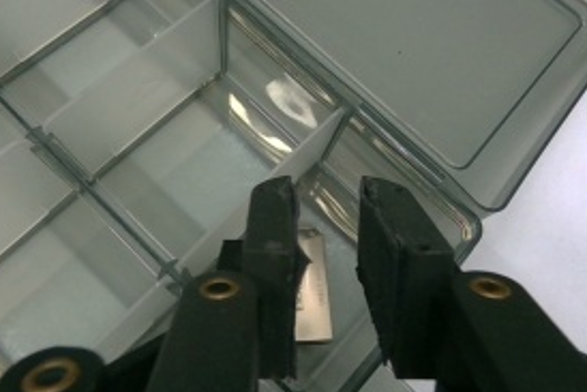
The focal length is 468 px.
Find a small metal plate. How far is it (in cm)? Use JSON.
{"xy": [316, 290], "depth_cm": 14.4}
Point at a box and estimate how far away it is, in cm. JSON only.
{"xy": [145, 93], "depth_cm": 13.9}
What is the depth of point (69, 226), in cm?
14.8
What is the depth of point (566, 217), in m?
0.170
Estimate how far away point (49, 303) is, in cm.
14.1
